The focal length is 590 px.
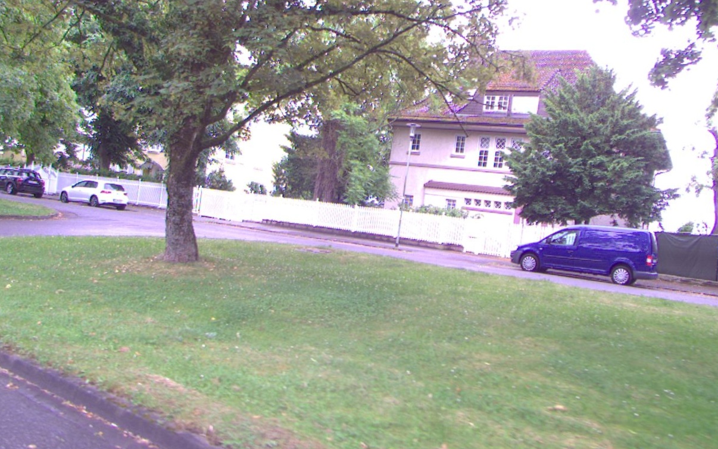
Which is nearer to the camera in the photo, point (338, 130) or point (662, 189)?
point (662, 189)

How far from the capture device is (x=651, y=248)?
17834mm

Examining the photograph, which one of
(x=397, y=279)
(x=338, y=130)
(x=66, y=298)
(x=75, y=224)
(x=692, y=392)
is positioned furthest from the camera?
(x=338, y=130)

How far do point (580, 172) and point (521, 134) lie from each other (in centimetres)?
966

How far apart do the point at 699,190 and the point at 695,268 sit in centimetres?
2102

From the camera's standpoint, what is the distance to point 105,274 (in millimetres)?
9742

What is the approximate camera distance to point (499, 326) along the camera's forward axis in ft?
26.4

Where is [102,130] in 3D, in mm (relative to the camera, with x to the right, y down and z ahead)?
(-17803, -6313, 42469)

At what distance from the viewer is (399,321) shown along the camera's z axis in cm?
814

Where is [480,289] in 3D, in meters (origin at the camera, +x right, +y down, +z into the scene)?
(2.46, 1.25, 11.68)

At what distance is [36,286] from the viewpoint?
844 cm

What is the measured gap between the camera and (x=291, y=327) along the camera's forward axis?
7525 mm

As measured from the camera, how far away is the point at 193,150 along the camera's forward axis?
34.4 feet

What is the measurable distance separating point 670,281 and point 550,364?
18.3 meters

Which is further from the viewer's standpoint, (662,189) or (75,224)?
(662,189)

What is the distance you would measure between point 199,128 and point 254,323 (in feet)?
13.5

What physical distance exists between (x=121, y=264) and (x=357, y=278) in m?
4.35

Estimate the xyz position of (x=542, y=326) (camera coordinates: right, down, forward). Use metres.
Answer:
(2.57, 1.37, 8.03)

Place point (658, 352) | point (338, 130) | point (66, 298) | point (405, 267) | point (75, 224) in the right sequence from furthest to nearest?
point (338, 130)
point (75, 224)
point (405, 267)
point (66, 298)
point (658, 352)

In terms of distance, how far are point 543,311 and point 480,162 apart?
26962mm

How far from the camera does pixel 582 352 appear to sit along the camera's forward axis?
6.75 meters

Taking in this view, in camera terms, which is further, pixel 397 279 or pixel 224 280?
pixel 397 279

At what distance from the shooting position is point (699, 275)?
21474 millimetres
